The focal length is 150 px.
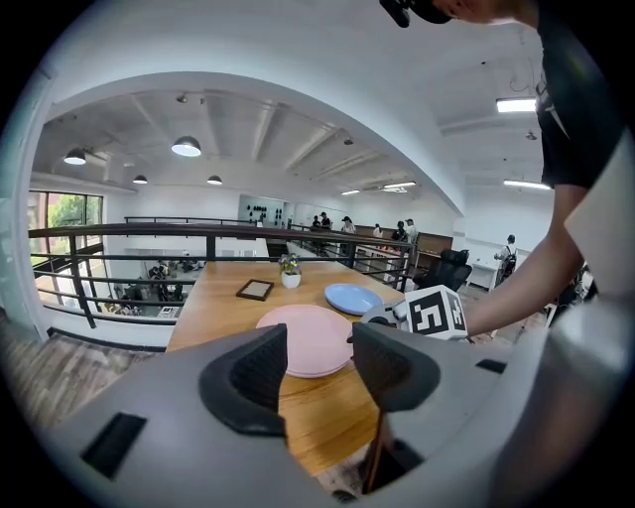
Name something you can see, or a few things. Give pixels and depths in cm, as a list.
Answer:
- blue plate [352, 299]: 62.2 cm
- pink plate [309, 338]: 36.1 cm

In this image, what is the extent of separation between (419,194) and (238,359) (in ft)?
20.855

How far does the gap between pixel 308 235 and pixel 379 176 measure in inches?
207.36

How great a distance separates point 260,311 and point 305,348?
0.206 meters

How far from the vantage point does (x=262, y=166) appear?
5.146m

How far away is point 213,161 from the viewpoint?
4202 millimetres

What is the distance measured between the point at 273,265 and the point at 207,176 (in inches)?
223.81

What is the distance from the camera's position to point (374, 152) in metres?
3.572

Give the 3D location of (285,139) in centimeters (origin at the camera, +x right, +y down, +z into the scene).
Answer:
(-94.5, -337.1, 372.5)

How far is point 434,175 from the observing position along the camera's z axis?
6.728 ft

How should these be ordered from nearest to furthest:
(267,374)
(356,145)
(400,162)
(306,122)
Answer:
(267,374)
(400,162)
(306,122)
(356,145)

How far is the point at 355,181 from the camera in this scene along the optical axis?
228.34 inches

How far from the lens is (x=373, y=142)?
146.7 centimetres

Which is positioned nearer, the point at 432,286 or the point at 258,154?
the point at 432,286

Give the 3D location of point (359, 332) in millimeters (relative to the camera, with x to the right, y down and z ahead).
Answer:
(26, 48, 84)

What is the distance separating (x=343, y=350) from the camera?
0.318 metres

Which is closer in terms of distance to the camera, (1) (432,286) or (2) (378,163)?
(1) (432,286)

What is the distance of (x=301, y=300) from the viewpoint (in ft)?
1.877
